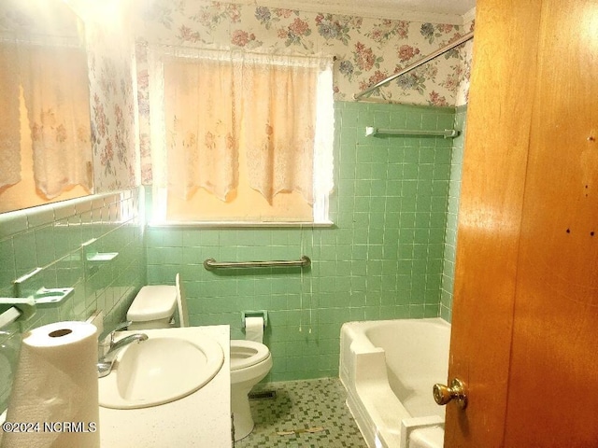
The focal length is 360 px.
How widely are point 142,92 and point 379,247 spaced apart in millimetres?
1739

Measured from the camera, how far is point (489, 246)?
74 centimetres

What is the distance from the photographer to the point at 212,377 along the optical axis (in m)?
1.05

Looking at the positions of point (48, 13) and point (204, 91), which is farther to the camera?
point (204, 91)

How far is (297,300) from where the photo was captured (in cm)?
237

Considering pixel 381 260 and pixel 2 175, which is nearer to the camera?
pixel 2 175

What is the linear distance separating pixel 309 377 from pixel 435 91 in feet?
6.84

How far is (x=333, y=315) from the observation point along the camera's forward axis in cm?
243

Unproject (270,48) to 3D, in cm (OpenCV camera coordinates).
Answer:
(-17, -104, 212)

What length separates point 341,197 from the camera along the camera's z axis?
91.7 inches

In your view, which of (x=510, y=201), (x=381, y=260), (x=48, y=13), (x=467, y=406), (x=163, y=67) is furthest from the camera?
(x=381, y=260)

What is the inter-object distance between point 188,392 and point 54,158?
29.1 inches

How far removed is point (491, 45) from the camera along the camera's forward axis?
2.44 ft

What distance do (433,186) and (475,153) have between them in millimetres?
1702

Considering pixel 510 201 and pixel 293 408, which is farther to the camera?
pixel 293 408

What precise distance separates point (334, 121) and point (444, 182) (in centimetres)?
86

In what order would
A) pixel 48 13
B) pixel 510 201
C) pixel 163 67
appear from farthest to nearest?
pixel 163 67 → pixel 48 13 → pixel 510 201

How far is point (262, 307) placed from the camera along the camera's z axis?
233 centimetres

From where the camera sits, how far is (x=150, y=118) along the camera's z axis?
208 cm

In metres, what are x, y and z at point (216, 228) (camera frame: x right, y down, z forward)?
(-0.51, 0.03, 2.22)

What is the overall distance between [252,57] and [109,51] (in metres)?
0.79

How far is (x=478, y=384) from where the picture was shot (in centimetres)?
77

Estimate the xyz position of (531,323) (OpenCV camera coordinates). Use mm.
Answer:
(401, 172, 621)
